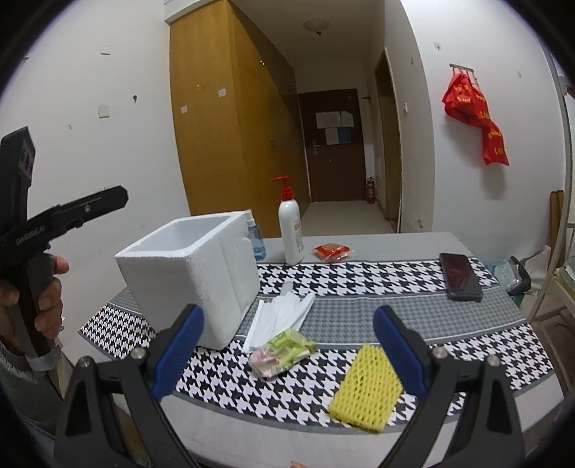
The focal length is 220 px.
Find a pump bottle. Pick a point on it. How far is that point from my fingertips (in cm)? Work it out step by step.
Where the fingertips would meet: at (289, 305), depth ≈ 12.9 cm
Pump bottle: at (291, 230), depth ≈ 47.7 cm
Ahead = object depth - fingertip depth = 47.7 - 12.9 = 34.8 cm
Right of the fingertips ≈ 0.6 cm
Down from the fingertips ≈ -6.7 cm
Total distance = √(ahead² + right² + down²) = √(34.8² + 0.6² + (-6.7)²) = 35.4 cm
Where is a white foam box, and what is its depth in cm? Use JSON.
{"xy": [190, 273], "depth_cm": 23.7}
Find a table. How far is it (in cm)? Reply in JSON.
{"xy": [377, 241], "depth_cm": 56.0}
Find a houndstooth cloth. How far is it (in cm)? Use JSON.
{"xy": [377, 273], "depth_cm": 42.8}
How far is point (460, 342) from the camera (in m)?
0.222
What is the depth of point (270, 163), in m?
2.001
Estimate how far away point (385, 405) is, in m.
0.172
